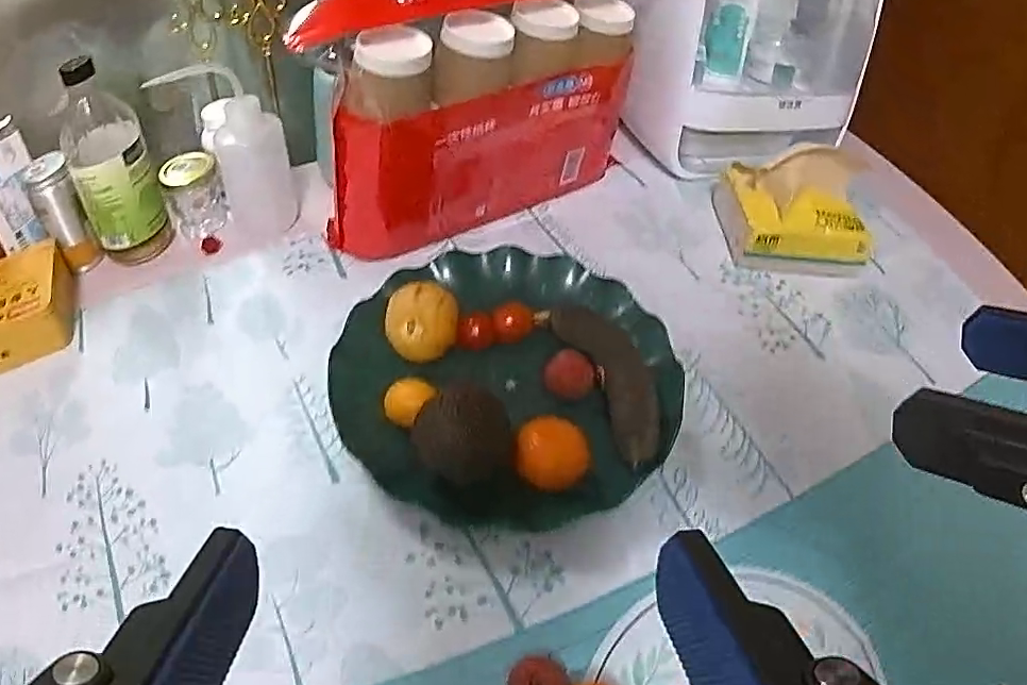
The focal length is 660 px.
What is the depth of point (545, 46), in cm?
45.2
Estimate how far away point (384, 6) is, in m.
0.39
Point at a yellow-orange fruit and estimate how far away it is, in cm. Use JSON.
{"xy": [419, 318], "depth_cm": 43.5}
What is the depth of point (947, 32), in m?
1.35
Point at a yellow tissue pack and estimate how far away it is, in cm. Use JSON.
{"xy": [800, 215], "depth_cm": 50.0}
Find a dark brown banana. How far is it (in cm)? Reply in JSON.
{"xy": [613, 377], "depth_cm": 41.7}
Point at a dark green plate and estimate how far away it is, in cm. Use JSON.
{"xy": [624, 311], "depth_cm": 47.4}
